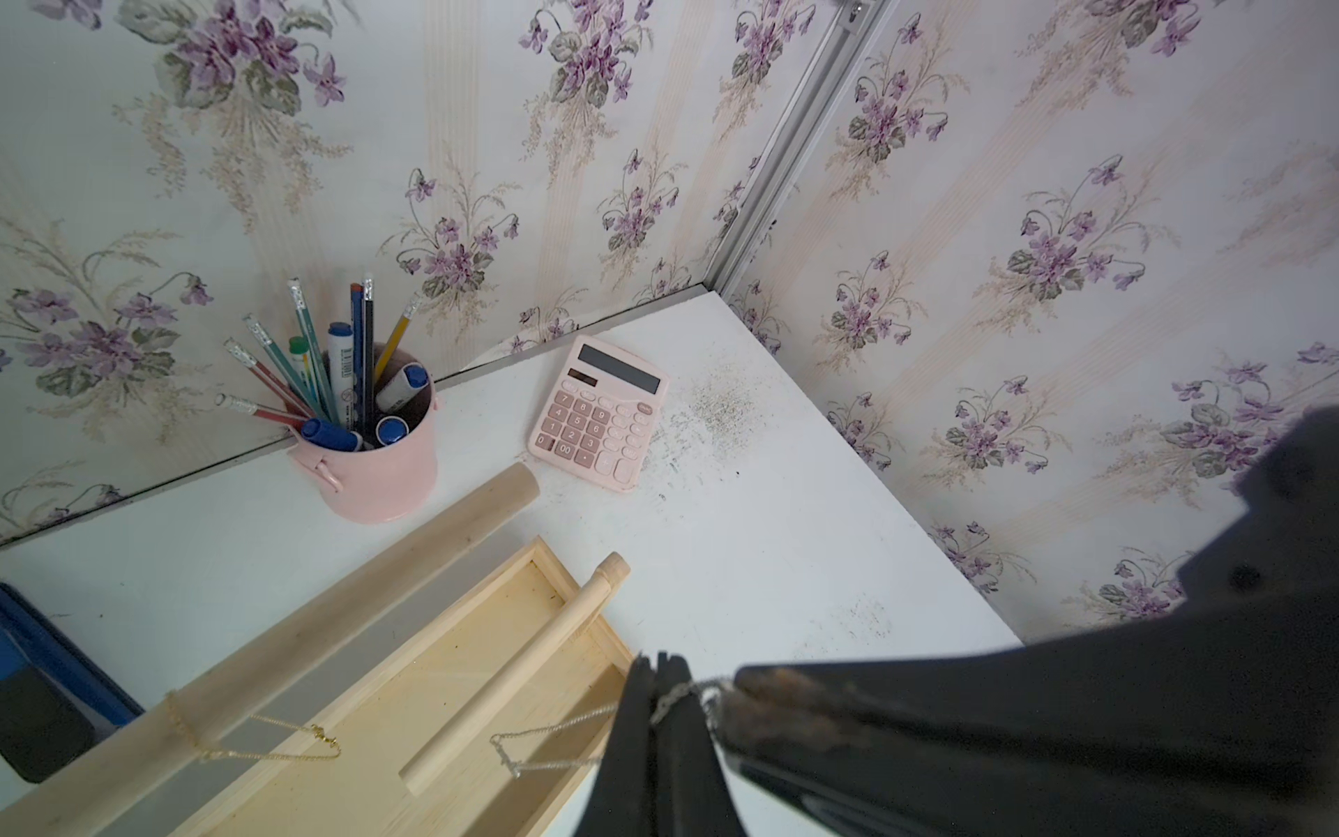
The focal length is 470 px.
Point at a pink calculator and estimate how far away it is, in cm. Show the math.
Position in the image: (593, 431)
Edge pixels: (576, 474), (628, 353)
Span in the image = √((628 − 576)² + (474 − 353)²) = 132 px
Actual span ≈ 14.6 cm
Depth = focal length × actual span / span in the image = 470 × 14.6 / 132 = 52.0 cm
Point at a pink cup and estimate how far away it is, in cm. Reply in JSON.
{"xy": [374, 483], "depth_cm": 34.9}
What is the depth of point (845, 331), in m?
0.674
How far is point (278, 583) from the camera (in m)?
0.356
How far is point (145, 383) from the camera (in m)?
0.324
